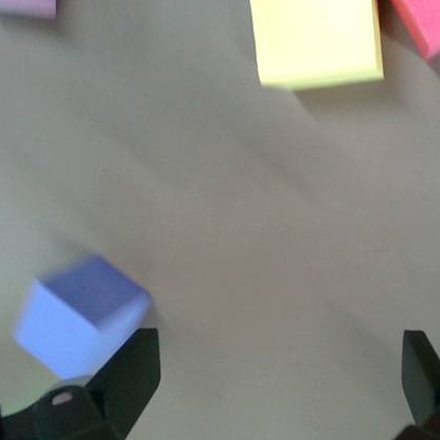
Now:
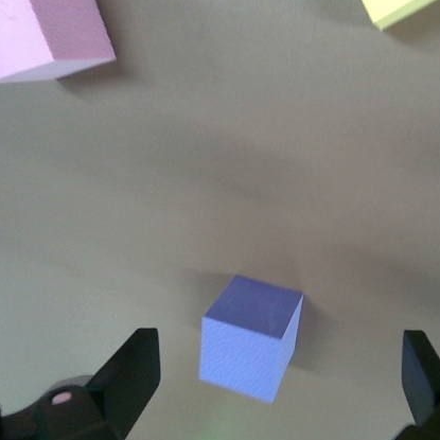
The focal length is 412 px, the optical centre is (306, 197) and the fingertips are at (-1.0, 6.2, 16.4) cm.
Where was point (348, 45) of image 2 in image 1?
[258, 89]
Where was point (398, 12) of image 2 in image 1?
[292, 83]
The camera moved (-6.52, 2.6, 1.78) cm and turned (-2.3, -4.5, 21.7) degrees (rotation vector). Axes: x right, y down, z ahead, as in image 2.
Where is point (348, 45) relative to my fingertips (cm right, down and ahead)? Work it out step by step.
Same point in image 1: (258, 89)
Lens distortion: small
With the camera's turn undone = (258, 89) rotated by (2.3, 4.5, -21.7) degrees = (250, 92)
Parallax in x = 250 - 348 = -98 px
Pixels from centre = 250 - 306 = -56 px
Depth = (focal length · move right - pixels from centre · move ahead) / parallax = (412 · (-6.52) - (-56) · 1.78) / (-98) = (-2686.24 - (-99.68)) / (-98) = -2586.56 / (-98) = 26.4 cm
Right of the camera = (x - centre x) · depth / focal length = (348 - 306) · 26.4 / 412 = 2.7 cm
Down from the camera = (y - centre y) · depth / focal length = (45 - 197) · 26.4 / 412 = -9.7 cm
From the fingertips = (right, down, depth) - fingertips = (2.7, -9.7, 26.4) - (-1.0, 6.2, 16.4) = (3.7, -15.9, 10.0) cm
Would the fingertips close on that exact spot? no
